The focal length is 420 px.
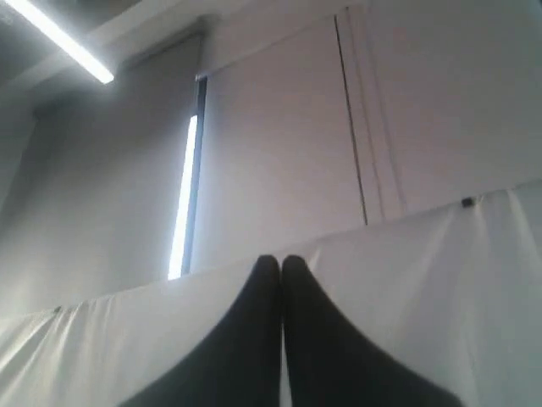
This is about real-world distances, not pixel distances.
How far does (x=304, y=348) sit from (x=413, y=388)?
0.020m

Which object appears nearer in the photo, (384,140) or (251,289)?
(251,289)

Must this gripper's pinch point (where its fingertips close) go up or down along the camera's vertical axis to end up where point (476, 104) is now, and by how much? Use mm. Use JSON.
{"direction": "up", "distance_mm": 167}

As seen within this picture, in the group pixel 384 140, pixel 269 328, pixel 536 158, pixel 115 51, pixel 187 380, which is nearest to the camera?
pixel 187 380

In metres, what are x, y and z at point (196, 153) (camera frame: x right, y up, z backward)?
(-0.188, 0.082, -1.062)

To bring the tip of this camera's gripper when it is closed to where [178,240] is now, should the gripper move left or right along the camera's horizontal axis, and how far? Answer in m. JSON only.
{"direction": "left", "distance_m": 0.209}

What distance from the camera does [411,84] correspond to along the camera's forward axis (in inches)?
31.07

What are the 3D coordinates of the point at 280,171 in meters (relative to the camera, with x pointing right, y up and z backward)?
(0.022, 0.029, -0.876)

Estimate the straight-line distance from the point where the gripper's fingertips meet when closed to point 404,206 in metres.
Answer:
0.606

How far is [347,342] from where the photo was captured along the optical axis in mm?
75

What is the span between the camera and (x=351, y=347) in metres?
0.073

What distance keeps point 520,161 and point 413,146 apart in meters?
0.164

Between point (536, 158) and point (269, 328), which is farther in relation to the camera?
point (536, 158)

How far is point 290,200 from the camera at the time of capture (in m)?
0.828

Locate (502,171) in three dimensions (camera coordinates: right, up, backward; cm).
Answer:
(34.4, 2.0, -62.4)

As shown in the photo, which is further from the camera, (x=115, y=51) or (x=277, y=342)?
(x=115, y=51)

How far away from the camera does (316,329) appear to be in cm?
7.9

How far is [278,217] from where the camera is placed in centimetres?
82.4

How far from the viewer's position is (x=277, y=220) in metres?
0.822

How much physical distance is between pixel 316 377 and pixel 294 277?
0.126 feet

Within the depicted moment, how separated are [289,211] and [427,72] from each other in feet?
1.200

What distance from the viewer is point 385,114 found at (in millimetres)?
791

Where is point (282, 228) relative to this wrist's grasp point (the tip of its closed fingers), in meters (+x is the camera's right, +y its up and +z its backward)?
(0.022, -0.050, -0.687)

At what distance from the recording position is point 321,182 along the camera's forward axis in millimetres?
804

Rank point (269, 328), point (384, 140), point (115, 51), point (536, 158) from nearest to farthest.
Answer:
point (269, 328) → point (536, 158) → point (384, 140) → point (115, 51)

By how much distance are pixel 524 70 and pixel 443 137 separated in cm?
16.0

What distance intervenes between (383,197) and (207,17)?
0.859m
